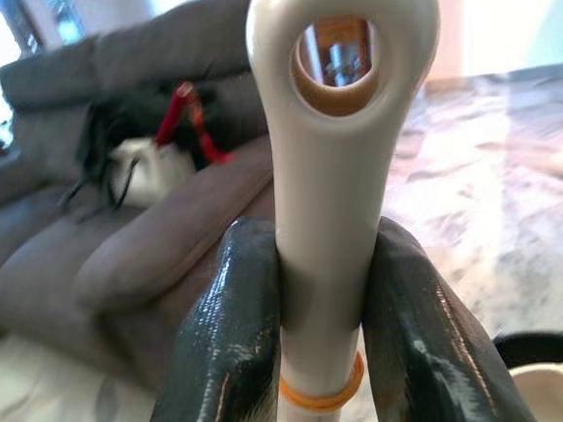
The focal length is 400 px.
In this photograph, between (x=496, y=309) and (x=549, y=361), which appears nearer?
(x=549, y=361)

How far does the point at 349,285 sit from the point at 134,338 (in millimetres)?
865

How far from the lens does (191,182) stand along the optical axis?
89.6cm

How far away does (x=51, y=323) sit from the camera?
927 millimetres

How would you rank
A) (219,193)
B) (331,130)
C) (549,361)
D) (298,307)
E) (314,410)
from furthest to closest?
(219,193) → (549,361) → (314,410) → (298,307) → (331,130)

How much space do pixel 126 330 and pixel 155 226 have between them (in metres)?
0.23

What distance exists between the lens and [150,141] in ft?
3.29

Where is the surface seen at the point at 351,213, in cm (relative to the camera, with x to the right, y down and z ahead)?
(1.3, 0.0, 7.1)

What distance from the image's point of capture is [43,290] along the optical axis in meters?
0.93

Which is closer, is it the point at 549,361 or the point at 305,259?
the point at 305,259

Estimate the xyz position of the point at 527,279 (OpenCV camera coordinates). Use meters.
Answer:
(0.677, 0.188, 1.066)

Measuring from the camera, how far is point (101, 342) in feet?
2.81

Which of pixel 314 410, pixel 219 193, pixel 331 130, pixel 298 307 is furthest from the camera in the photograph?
pixel 219 193

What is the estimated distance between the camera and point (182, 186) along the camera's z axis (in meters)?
0.89

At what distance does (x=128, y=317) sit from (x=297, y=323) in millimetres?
824

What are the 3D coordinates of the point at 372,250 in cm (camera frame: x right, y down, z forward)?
(1.9, 0.8, 8.2)

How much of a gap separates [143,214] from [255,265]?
83.3 centimetres

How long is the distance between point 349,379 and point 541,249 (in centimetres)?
128.7

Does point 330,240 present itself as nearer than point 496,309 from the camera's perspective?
Yes

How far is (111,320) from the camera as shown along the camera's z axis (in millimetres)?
838

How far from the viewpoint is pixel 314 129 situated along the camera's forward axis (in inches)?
2.44

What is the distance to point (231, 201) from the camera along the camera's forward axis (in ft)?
2.82

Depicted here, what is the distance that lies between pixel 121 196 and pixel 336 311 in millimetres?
1097
